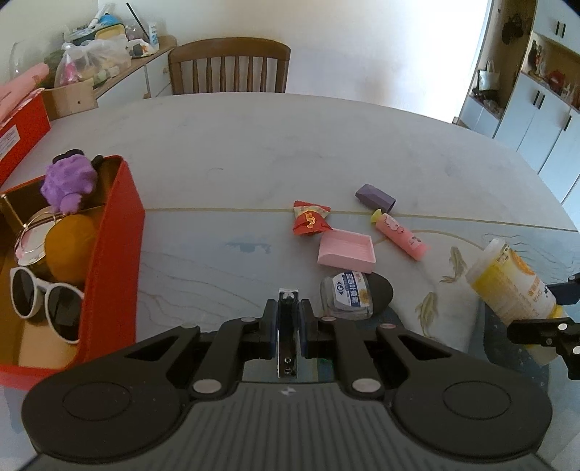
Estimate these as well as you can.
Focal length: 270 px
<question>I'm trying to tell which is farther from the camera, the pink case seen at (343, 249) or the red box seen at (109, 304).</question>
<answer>The pink case.</answer>
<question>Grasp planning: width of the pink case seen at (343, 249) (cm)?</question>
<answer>Roughly 4 centimeters.</answer>
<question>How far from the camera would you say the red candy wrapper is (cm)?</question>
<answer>Roughly 22 centimeters.</answer>
